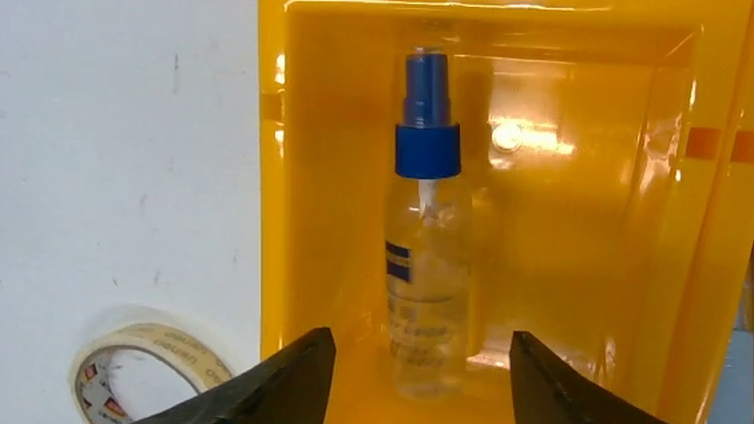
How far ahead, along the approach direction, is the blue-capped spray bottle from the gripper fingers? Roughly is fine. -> 0.05 m
